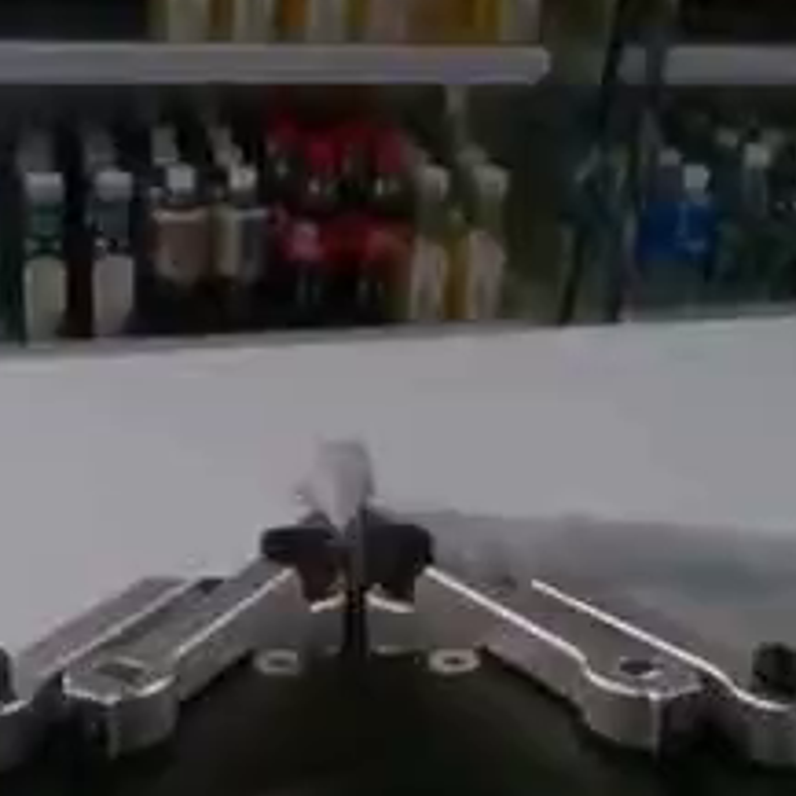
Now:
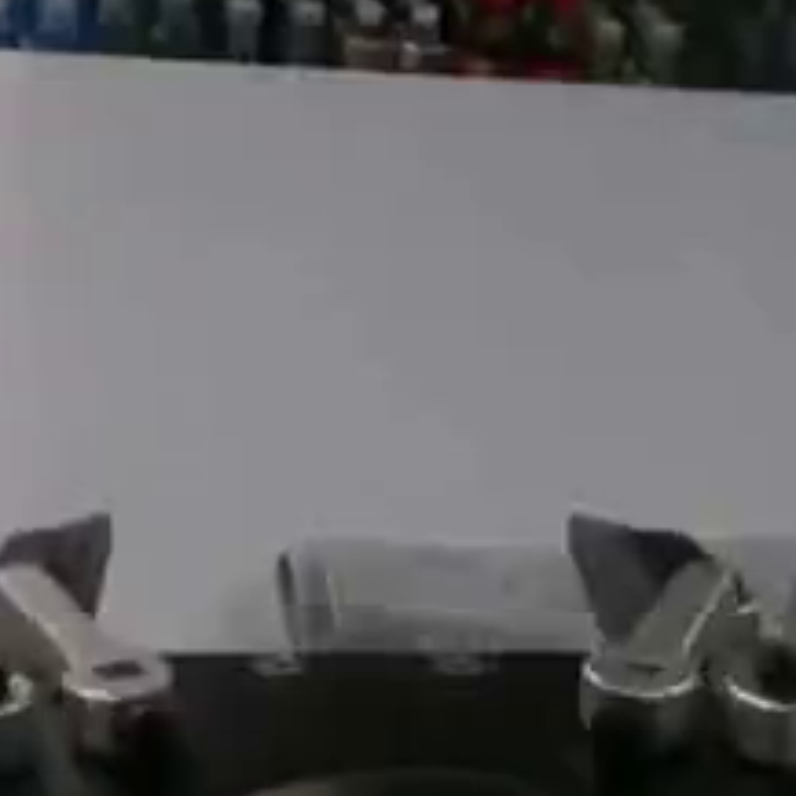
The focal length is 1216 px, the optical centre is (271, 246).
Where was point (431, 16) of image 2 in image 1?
[248, 179]
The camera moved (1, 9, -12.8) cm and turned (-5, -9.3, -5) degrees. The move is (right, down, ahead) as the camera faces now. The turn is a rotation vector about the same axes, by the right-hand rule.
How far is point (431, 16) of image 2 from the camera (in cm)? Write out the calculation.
Same point in image 1: (248, 179)
Lens distortion: small
Without the rotation = (248, 179) rotated by (5, 9.3, 5) degrees = (458, 77)
Shift in y = 77 - 16 = 61 px
Pixels from centre = 77 - 246 = -169 px
Depth = (focal length * move down - pixels from centre * move ahead) / shift = (1216 * 9 - (-169) * (-12.8)) / 61 = (10944 - 2163.2) / 61 = 8780.8 / 61 = 143.9 cm
